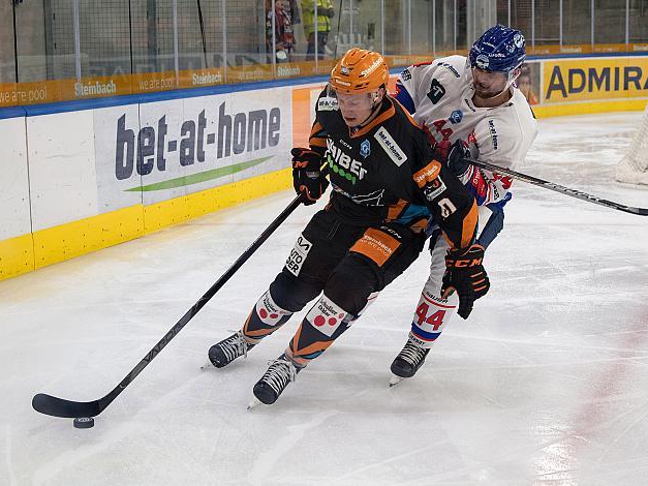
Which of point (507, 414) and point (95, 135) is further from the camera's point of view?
point (95, 135)

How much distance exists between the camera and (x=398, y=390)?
255 inches

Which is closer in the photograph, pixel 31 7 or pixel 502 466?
pixel 502 466

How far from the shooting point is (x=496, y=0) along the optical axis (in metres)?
27.6

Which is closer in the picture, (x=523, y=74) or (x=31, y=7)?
(x=31, y=7)

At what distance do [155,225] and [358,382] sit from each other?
534 cm

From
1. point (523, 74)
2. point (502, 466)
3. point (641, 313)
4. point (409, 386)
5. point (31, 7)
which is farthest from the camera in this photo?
point (523, 74)

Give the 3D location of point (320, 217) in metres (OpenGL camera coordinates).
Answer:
(-0.01, 0.08, -6.51)

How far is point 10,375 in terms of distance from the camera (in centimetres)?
678

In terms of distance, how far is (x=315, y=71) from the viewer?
17.0 metres

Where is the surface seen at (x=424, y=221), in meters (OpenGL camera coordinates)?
(0.32, 0.07, -6.35)

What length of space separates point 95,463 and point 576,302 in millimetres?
3880

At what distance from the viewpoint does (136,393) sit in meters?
6.36

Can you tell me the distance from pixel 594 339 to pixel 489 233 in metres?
1.04

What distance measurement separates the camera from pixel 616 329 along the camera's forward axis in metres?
7.88

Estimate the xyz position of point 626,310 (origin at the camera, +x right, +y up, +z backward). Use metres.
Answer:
(1.28, -0.29, -8.44)

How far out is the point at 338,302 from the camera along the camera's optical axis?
232 inches

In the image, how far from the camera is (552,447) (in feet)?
18.1

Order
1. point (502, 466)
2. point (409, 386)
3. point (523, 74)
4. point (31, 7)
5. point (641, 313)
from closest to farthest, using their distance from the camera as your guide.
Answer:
point (502, 466) < point (409, 386) < point (641, 313) < point (31, 7) < point (523, 74)

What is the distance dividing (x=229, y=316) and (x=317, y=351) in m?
2.26

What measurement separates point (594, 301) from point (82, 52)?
3.63m

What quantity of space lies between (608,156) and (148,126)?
25.2 ft

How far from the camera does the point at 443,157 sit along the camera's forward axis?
6433 millimetres
